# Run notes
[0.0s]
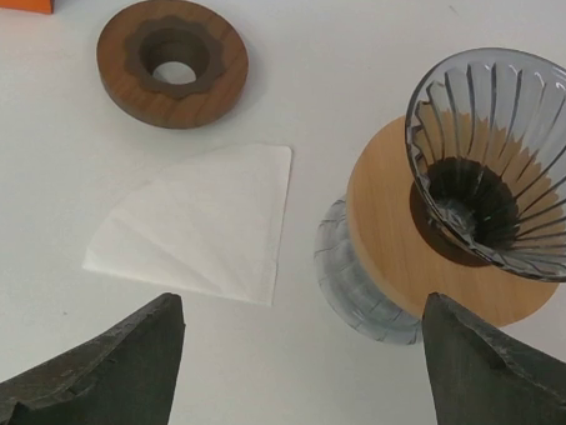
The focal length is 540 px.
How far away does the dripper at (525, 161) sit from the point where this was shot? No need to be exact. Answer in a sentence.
The dripper at (525, 161) sits about 0.27 m away.
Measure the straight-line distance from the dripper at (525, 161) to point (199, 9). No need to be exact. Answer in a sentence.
I'd say 0.25 m.
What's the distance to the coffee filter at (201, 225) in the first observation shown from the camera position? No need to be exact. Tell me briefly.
About 0.36 m from the camera.
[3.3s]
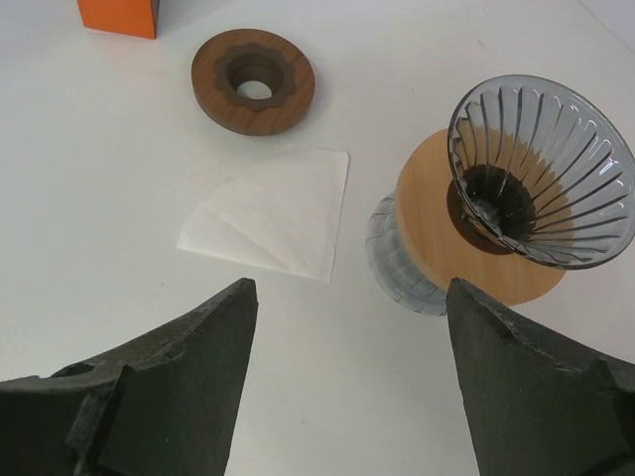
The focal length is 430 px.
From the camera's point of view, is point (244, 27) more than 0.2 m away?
yes
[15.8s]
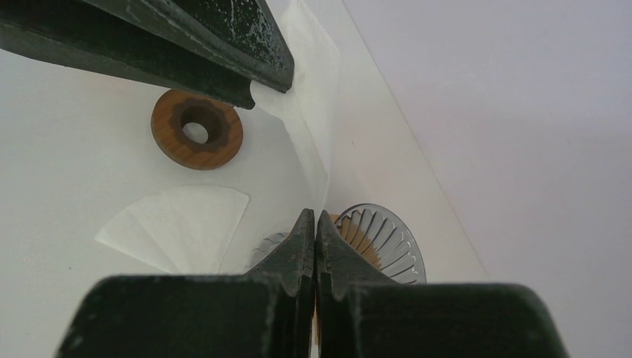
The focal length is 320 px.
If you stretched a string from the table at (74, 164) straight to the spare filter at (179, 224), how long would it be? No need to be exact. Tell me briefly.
roughly 0.11 m
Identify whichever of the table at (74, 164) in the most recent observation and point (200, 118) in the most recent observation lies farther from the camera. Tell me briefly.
Point (200, 118) in the most recent observation, I'd say.
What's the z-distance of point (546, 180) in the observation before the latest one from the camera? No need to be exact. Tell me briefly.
0.25 m.
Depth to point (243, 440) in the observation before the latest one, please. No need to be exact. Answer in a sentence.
It's roughly 0.29 m from the lens.
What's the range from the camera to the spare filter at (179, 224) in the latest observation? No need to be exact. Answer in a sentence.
I'd estimate 0.34 m.
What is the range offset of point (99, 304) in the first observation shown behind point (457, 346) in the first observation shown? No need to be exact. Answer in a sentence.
That's about 0.21 m.
